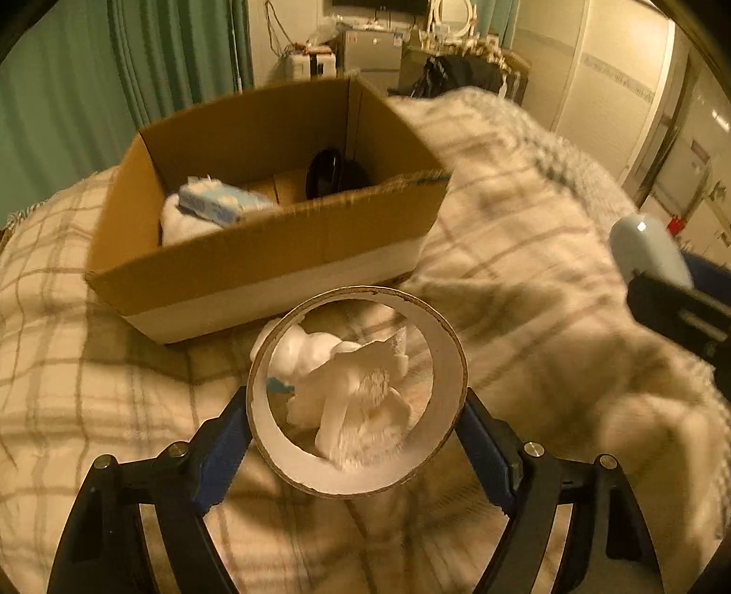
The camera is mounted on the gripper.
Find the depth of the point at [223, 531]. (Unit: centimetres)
10.0 centimetres.
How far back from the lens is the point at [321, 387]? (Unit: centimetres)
12.0 centimetres.
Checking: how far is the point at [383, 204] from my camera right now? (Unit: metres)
0.148 metres.
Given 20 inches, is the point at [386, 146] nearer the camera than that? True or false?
True.
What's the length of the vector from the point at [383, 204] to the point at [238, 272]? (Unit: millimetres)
85 millimetres.
